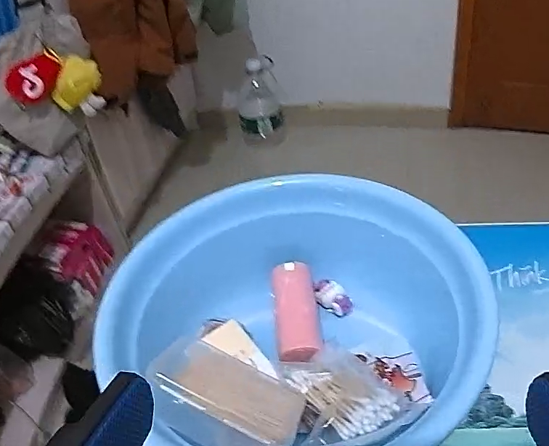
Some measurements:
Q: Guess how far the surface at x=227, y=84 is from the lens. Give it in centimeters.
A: 168.9 cm
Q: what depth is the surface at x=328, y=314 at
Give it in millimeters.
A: 371 mm
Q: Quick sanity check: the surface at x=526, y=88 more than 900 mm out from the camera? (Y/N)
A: Y
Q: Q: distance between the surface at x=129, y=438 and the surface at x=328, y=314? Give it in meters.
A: 0.289 m
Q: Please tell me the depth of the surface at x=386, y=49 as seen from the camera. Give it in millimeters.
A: 1481 mm
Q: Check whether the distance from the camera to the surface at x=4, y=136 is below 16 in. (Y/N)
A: N
